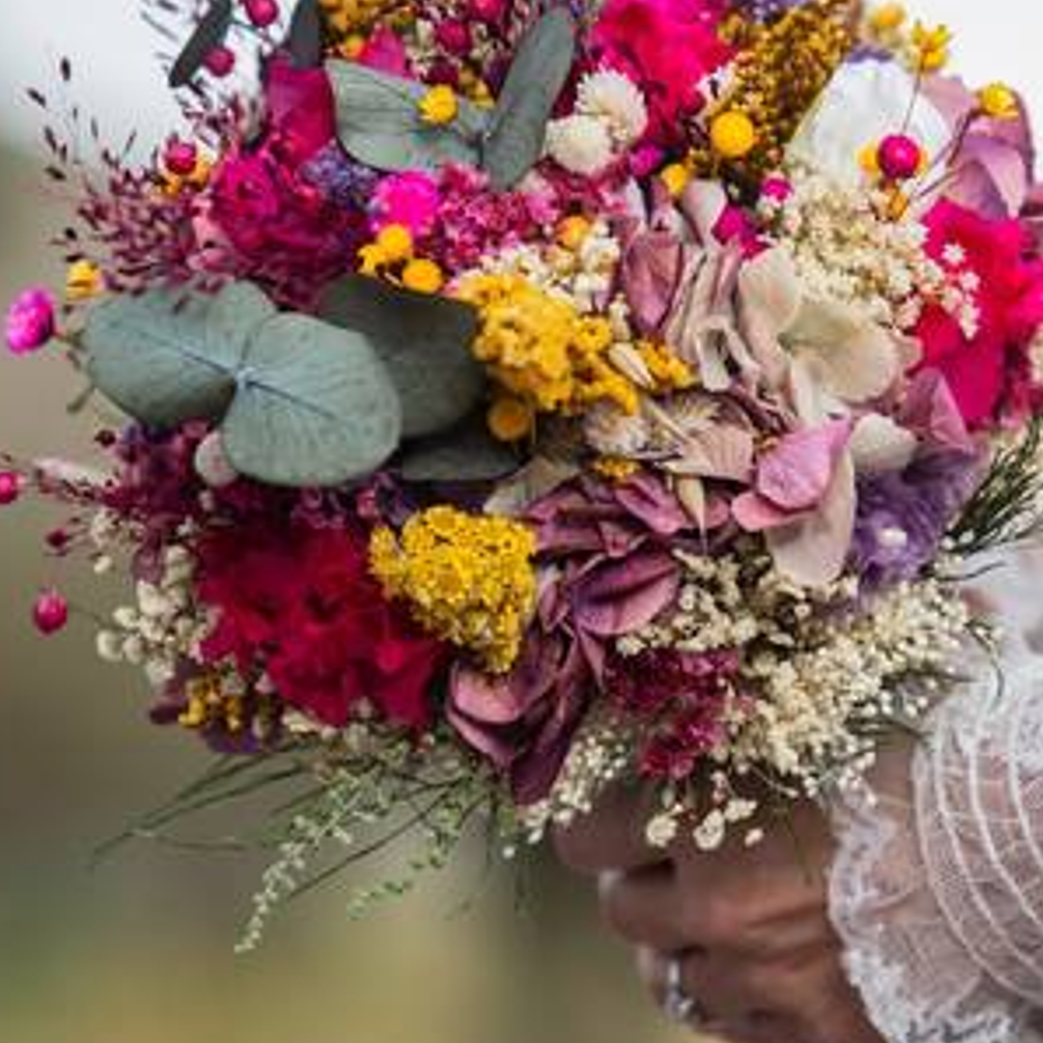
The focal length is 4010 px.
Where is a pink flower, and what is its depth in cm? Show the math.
Location: (999, 313)
Edge pixels: (988, 218), (988, 425)
Span in pixels = 425 − 218 = 207 px
Real span ≈ 4.9 cm
Depth = focal length × real span ÷ span in pixels = 4010 × 4.9 ÷ 207 = 94.9 cm
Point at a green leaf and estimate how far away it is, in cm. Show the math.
Location: (176, 351)
Edge pixels: (89, 372), (274, 316)
Span in pixels = √((274 − 89)² + (372 − 316)²) = 193 px
Real span ≈ 4.3 cm
Depth = focal length × real span ÷ span in pixels = 4010 × 4.3 ÷ 193 = 89.3 cm
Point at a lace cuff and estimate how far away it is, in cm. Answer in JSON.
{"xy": [1002, 869], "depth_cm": 94.8}
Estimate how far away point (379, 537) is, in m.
0.894
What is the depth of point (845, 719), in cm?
95.7
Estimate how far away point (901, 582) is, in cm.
93.8
